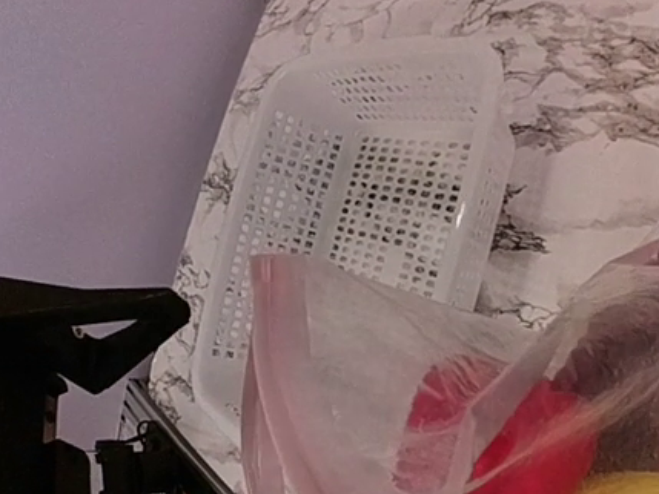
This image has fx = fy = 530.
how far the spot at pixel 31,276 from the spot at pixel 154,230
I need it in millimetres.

213 millimetres.

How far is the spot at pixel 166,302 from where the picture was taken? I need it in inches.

6.9 inches.

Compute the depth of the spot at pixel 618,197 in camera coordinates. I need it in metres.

0.342 metres.

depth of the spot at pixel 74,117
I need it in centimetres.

71.1 centimetres.

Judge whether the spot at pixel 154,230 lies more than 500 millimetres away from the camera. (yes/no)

Yes.

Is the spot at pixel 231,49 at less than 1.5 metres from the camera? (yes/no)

Yes.

